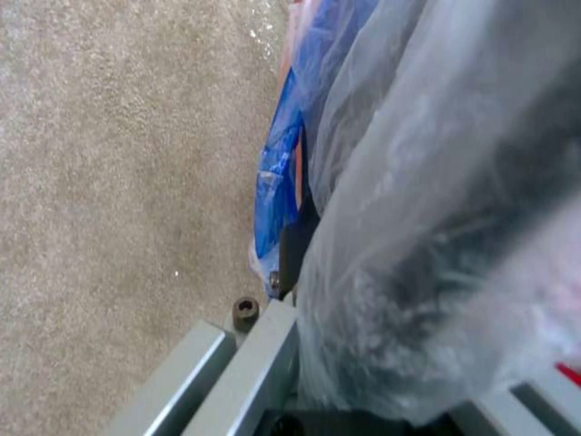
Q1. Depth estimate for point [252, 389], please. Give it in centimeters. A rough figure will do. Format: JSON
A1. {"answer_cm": 6}

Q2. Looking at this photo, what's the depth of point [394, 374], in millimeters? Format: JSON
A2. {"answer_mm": 62}

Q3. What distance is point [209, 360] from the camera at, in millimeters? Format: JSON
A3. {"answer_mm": 73}

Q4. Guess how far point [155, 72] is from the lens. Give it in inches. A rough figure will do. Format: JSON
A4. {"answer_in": 12}

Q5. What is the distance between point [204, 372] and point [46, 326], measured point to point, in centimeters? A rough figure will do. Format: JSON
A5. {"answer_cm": 30}

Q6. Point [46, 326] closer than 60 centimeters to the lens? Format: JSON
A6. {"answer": true}

